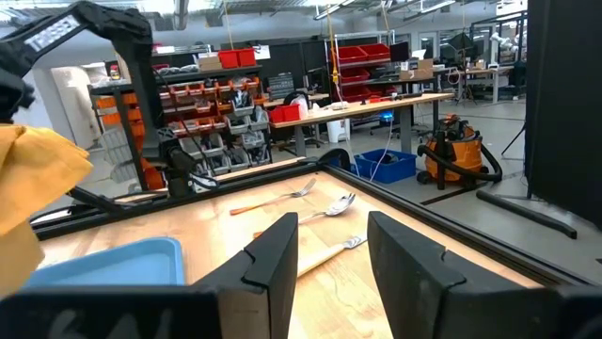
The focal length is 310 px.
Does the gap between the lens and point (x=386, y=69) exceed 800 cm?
no
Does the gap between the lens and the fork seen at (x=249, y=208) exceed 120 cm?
no
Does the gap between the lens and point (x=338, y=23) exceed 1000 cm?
no
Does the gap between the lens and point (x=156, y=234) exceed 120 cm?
no
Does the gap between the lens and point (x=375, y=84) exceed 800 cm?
no
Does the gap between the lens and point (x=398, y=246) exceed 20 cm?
no
